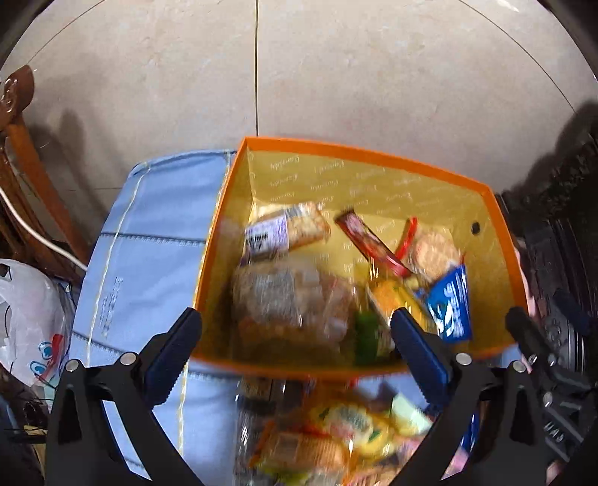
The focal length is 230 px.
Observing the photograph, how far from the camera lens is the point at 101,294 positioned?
0.23m

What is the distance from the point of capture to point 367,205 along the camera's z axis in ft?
0.99

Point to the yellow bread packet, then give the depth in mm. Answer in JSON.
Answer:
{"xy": [396, 299], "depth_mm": 203}

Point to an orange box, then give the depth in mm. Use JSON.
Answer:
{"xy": [208, 262], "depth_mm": 159}

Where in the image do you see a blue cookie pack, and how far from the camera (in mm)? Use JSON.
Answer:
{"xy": [451, 303], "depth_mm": 220}

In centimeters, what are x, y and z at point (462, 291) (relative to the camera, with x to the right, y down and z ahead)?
(19.7, 5.7, 22.3)

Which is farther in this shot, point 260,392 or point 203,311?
point 260,392

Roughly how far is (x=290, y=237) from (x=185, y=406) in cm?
23.8

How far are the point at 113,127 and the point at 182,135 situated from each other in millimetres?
138

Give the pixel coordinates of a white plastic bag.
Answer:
(28,318)

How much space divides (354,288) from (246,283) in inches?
5.74

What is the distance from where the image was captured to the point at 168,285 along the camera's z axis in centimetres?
25.5

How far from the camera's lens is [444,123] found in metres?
0.24

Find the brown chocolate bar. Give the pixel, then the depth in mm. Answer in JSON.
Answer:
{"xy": [370, 243], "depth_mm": 284}

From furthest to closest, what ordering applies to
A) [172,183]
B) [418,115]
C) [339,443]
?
[172,183]
[418,115]
[339,443]

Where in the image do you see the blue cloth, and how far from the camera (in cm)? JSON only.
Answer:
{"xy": [148, 262], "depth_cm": 26.4}

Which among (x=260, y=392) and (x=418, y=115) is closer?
(x=260, y=392)

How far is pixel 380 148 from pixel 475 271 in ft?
0.75

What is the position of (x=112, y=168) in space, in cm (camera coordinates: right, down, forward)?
(-37.1, -15.0, 33.4)

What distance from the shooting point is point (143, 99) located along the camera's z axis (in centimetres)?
22.2

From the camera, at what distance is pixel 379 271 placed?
272 millimetres

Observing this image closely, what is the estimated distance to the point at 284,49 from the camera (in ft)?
0.60

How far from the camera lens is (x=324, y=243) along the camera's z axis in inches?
11.79
